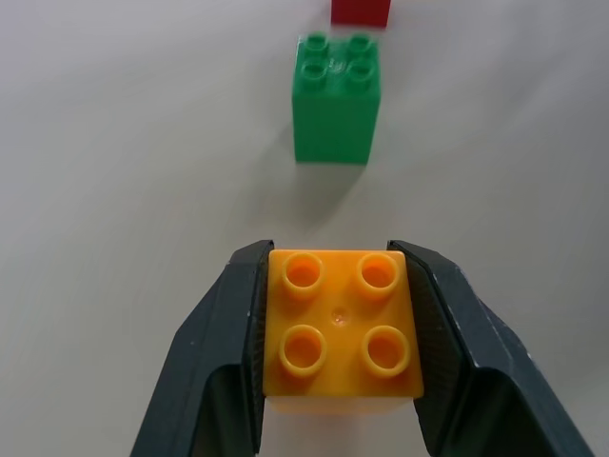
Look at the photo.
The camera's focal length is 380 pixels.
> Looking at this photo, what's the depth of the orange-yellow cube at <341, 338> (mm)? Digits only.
79
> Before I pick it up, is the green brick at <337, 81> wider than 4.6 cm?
no
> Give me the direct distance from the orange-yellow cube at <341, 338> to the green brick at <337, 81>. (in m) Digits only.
0.093
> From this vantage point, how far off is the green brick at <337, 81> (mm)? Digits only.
133
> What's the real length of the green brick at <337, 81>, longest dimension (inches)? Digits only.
1.8
